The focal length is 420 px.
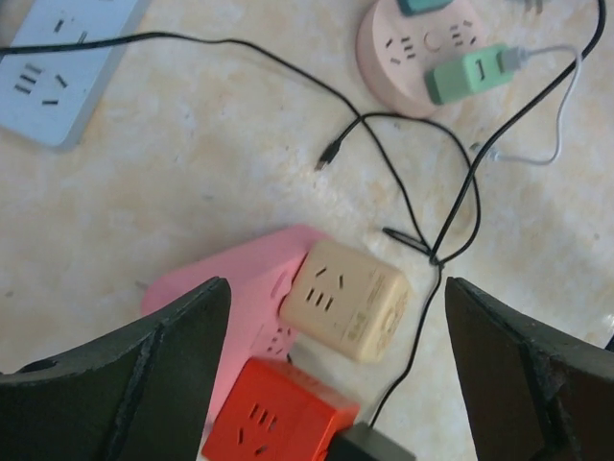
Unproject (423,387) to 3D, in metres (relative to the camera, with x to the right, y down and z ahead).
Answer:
(0.096, 0.129, 0.333)

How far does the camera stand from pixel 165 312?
108mm

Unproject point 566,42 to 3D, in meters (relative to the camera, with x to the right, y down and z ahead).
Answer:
(0.250, -0.181, 0.378)

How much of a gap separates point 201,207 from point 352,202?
11.1 centimetres

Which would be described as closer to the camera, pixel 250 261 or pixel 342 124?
pixel 250 261

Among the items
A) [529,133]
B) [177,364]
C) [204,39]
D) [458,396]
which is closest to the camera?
[177,364]

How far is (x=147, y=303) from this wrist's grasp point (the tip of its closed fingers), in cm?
9.9

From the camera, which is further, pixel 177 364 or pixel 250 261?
pixel 250 261

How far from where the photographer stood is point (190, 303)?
0.114 metres

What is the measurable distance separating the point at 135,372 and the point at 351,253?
170 millimetres

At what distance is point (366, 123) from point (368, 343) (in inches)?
6.95

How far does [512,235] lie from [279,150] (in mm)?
220

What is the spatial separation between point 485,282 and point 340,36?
0.778 feet

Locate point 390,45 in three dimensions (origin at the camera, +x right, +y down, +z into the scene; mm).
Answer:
(61, -133, 295)

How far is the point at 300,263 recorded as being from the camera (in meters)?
0.249

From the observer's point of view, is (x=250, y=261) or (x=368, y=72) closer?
(x=250, y=261)

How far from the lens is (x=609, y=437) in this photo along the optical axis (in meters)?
0.057

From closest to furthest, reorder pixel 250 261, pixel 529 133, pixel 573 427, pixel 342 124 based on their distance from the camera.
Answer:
pixel 573 427 → pixel 250 261 → pixel 342 124 → pixel 529 133

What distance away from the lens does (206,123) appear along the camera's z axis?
0.290 meters

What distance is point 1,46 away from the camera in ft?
0.808

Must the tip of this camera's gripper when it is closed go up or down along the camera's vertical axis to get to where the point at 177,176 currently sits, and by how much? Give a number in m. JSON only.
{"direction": "up", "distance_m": 0.056}

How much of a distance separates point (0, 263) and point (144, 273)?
0.079 m

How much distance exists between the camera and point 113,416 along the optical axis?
0.074 m

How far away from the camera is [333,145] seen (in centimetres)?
30.9

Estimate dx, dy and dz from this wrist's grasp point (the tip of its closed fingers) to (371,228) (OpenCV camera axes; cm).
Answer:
(4.0, -2.1, 17.3)

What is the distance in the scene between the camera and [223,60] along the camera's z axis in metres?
0.294

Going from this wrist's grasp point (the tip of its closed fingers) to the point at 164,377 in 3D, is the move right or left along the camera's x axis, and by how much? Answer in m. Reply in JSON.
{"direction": "left", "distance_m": 0.043}
